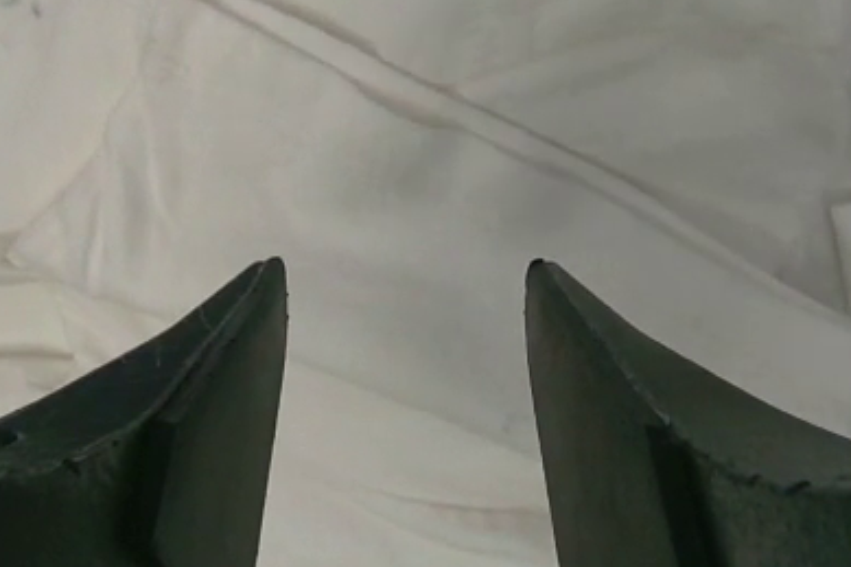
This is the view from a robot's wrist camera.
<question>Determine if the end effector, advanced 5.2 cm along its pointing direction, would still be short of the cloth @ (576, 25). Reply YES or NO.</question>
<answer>YES</answer>
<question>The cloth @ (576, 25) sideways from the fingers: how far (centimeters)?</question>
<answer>right: 4.0</answer>
